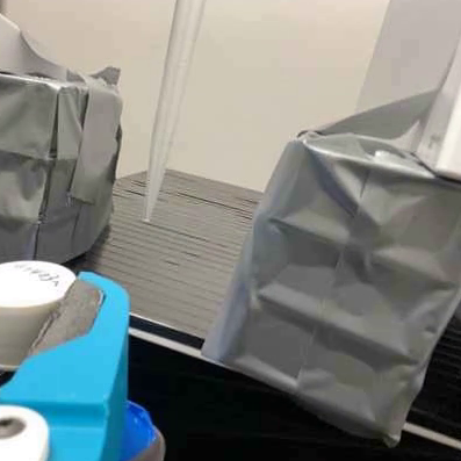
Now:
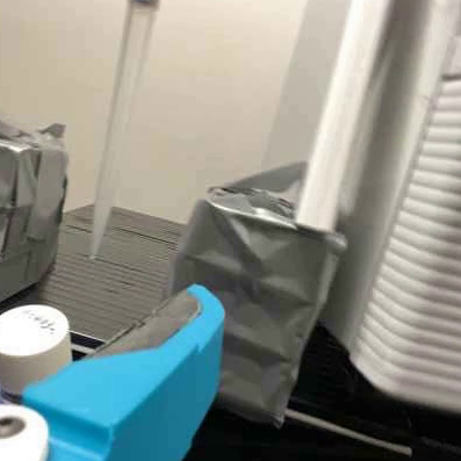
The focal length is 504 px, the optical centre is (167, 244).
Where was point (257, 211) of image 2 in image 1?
[373, 156]
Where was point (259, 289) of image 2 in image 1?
[373, 264]
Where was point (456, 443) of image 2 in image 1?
out of view
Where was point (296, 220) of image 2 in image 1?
[435, 165]
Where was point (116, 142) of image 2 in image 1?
[178, 66]
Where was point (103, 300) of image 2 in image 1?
[163, 273]
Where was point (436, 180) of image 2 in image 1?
out of view
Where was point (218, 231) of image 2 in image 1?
[316, 184]
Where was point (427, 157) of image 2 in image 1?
out of view
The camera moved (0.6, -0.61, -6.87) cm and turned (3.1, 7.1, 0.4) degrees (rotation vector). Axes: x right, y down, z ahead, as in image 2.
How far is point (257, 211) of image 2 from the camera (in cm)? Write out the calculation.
In image 1: (373, 156)
Lens distortion: small
With the camera's turn undone = (373, 156) rotated by (-3.1, -7.1, -0.4) degrees = (302, 186)
Parallax in x = 302 − 257 = 45 px
Pixels from centre = 302 − 167 = 135 px
Depth = (focal length × move right − pixels from centre × move ahead) ÷ parallax = (504 × 0.6 − 135 × (-6.87)) ÷ 45 = (302.4 − (-927.45)) ÷ 45 = 1229.85 ÷ 45 = 27.3 cm
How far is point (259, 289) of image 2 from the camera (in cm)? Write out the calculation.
In image 1: (373, 264)
Lens distortion: small
With the camera's turn undone = (373, 264) rotated by (-3.1, -7.1, -0.4) degrees = (304, 289)
Parallax in x = 304 − 259 = 45 px
Pixels from centre = 304 − 167 = 137 px
Depth = (focal length × move right − pixels from centre × move ahead) ÷ parallax = (504 × 0.6 − 137 × (-6.87)) ÷ 45 = (302.4 − (-941.19)) ÷ 45 = 1243.59 ÷ 45 = 27.6 cm
